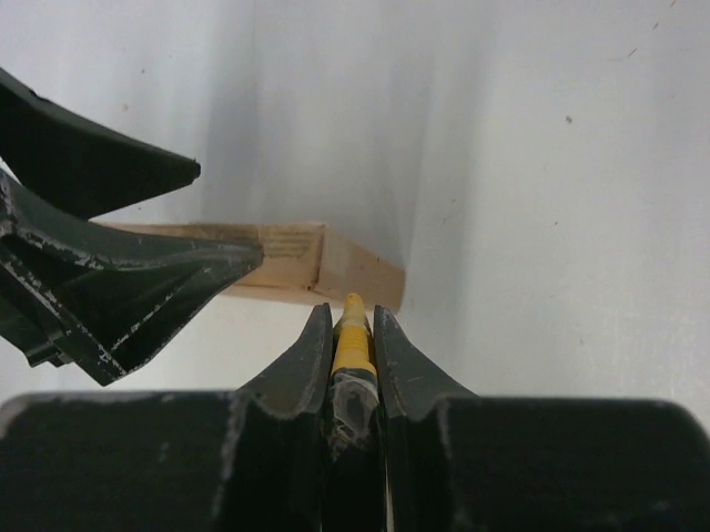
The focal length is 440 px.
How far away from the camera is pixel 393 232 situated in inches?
13.00

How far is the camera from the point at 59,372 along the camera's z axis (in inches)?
18.52

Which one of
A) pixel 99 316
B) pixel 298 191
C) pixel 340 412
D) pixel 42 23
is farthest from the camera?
pixel 42 23

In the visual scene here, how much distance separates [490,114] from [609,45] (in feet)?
0.272

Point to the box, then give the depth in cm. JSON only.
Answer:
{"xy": [355, 272], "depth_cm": 25.2}

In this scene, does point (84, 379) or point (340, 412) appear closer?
point (340, 412)

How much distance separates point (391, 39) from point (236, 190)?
183 millimetres

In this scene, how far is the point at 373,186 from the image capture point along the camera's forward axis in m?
0.338

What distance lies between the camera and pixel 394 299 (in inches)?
12.36

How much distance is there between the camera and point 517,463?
1.21 inches

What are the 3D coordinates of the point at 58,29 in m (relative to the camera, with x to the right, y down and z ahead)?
(-0.360, -0.283, 0.519)

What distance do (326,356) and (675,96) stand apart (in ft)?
0.942

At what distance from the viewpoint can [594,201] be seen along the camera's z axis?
27.7cm

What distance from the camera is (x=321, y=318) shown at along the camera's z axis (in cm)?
12.9

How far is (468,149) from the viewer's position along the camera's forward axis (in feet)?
1.017

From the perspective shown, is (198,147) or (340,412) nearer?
(340,412)

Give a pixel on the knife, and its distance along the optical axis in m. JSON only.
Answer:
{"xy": [353, 334], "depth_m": 0.119}

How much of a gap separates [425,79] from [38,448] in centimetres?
34.0

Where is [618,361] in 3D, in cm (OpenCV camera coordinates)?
(16.5, 6.2, 26.7)
